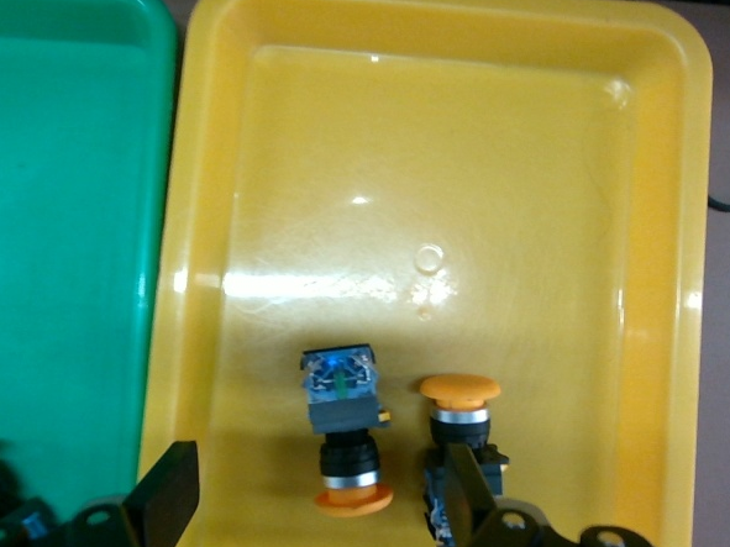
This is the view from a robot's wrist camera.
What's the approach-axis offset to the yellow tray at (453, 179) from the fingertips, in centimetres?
11.0
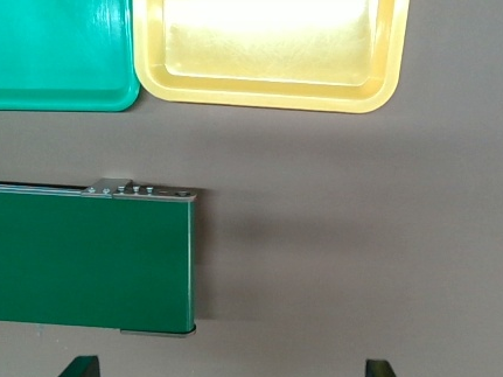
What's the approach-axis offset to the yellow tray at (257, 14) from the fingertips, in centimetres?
32.3
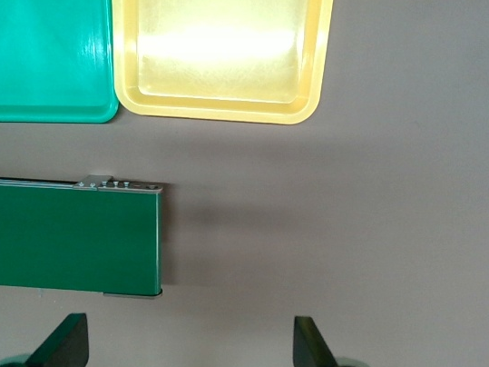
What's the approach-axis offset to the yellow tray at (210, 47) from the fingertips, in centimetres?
32.3
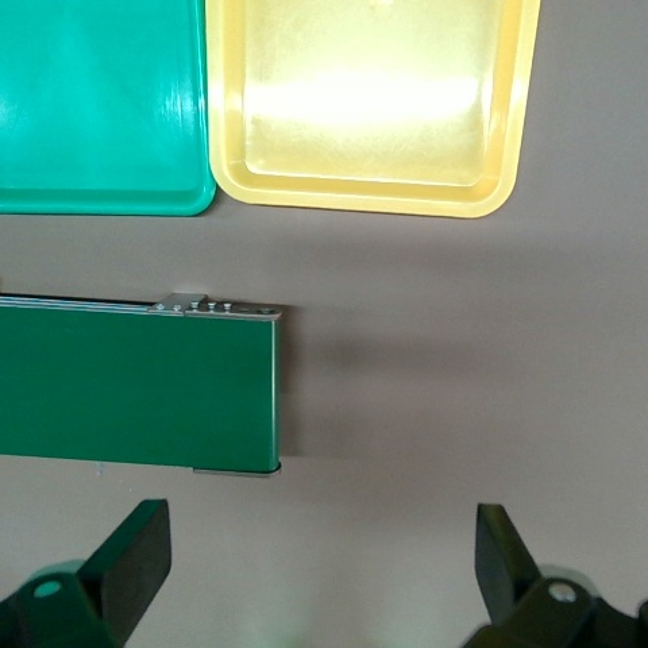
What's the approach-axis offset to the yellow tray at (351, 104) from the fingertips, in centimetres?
32.2
